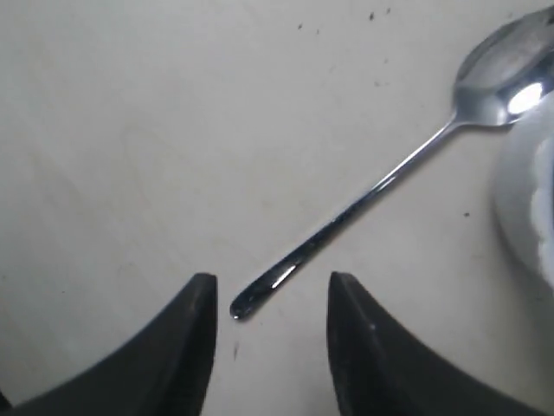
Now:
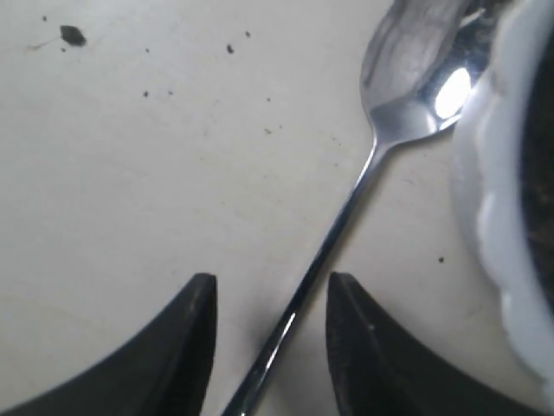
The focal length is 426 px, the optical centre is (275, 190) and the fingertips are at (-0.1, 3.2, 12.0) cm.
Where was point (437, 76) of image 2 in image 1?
[515, 85]
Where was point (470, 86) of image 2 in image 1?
[539, 97]
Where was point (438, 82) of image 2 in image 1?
[516, 88]
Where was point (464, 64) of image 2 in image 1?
[540, 81]
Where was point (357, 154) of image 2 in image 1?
[435, 122]
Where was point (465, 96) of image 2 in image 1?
[532, 105]
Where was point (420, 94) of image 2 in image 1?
[499, 94]
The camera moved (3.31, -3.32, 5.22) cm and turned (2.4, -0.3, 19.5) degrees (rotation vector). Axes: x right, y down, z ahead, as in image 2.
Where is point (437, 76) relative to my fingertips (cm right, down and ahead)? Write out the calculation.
In image 1: (515, 85)
Lens distortion: small
Without the rotation = (515, 85) rotated by (-2.4, 0.3, -19.5) degrees = (469, 30)
Disparity in y = 30 − 76 = -46 px
Pixels from centre = 30 − 190 = -160 px
Depth = (focal length × move down − pixels from centre × move ahead) ÷ disparity = (426 × (-3.32) − (-160) × 5.22) ÷ (-46) = (-1414.32 − (-835.2)) ÷ (-46) = -579.12 ÷ (-46) = 12.6 cm
Right of the camera = (x − centre x) × depth ÷ focal length = (437 − 275) × 12.6 ÷ 426 = 4.8 cm
Down from the camera = (y − centre y) × depth ÷ focal length = (76 − 190) × 12.6 ÷ 426 = -3.4 cm
Offset = (right, down, depth) − fingertips = (4.8, -3.4, 12.6) − (-0.1, 3.2, 12.0) = (4.9, -6.6, 0.6) cm
Between the fingers? no
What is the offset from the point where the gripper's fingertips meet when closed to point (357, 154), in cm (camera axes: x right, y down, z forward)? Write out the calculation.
In image 1: (435, 122)
Lens distortion: small
Without the rotation = (435, 122) rotated by (-2.4, 0.3, -19.5) degrees = (407, 90)
Disparity in y = 90 − 154 = -64 px
Pixels from centre = 90 − 190 = -100 px
Depth = (focal length × move down − pixels from centre × move ahead) ÷ disparity = (426 × (-3.32) − (-100) × 5.22) ÷ (-64) = (-1414.32 − (-522)) ÷ (-64) = -892.32 ÷ (-64) = 13.9 cm
Right of the camera = (x − centre x) × depth ÷ focal length = (357 − 275) × 13.9 ÷ 426 = 2.7 cm
Down from the camera = (y − centre y) × depth ÷ focal length = (154 − 190) × 13.9 ÷ 426 = -1.2 cm
Offset = (right, down, depth) − fingertips = (2.7, -1.2, 13.9) − (-0.1, 3.2, 12.0) = (2.8, -4.4, 1.9) cm
Between the fingers? no
